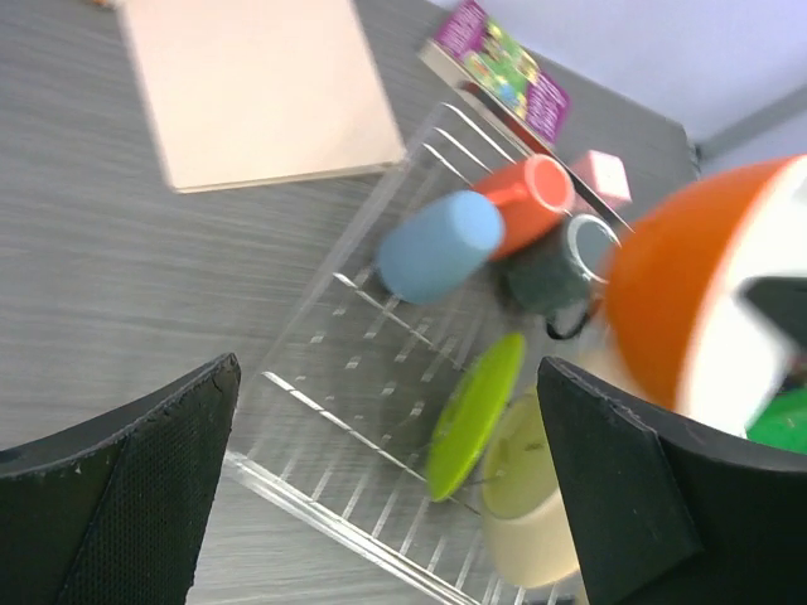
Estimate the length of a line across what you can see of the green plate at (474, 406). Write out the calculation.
Actual span ≈ 13.5 cm
Endpoints: (431, 494), (511, 334)
Apparent span = √((511 - 431)² + (494 - 334)²) = 179 px
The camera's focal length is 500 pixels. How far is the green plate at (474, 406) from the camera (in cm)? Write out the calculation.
Distance from the camera = focal length × actual span / apparent span = 500 × 13.5 / 179 = 37.7 cm
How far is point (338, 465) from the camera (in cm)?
41.6
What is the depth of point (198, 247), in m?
0.41
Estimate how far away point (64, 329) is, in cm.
35.0
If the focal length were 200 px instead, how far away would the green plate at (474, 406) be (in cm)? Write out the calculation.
Distance from the camera = focal length × actual span / apparent span = 200 × 13.5 / 179 = 15.1 cm
